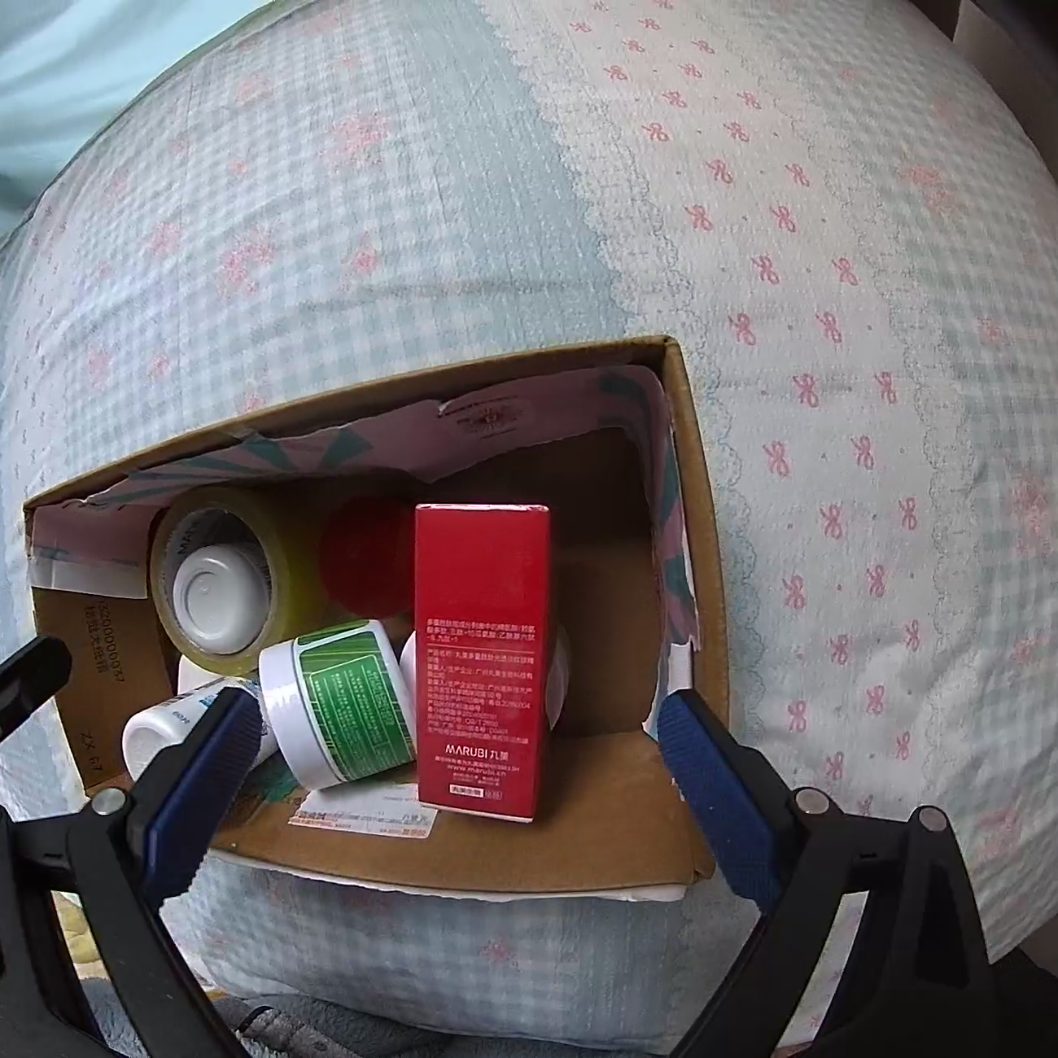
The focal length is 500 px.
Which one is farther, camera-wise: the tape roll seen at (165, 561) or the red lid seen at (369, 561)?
tape roll
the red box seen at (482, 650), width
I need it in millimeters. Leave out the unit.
41
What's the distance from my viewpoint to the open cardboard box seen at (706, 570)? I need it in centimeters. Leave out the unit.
11.6
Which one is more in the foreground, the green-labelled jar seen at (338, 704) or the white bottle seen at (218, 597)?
green-labelled jar
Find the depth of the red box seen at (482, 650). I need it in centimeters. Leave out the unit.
14.9
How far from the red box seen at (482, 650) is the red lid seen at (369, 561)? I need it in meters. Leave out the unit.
0.076
